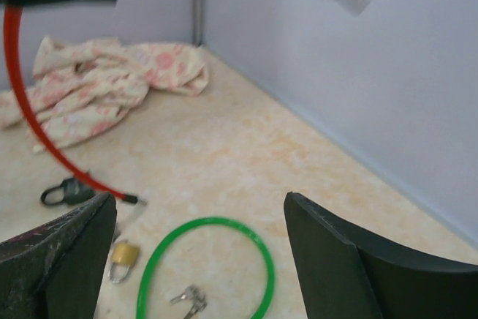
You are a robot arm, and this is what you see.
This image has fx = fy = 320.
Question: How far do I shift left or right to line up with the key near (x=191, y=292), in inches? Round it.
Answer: Left by 1 inch.

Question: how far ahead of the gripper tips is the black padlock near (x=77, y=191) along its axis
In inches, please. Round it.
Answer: 9 inches.

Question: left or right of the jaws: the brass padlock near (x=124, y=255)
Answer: Left.

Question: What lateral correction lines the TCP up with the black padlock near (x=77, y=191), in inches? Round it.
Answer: Left by 9 inches.

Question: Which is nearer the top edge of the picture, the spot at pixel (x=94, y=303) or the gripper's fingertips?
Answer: The gripper's fingertips are nearer the top of the picture than the spot at pixel (x=94, y=303).

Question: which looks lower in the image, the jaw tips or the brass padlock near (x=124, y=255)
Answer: In the image, the brass padlock near (x=124, y=255) appears lower than the jaw tips.

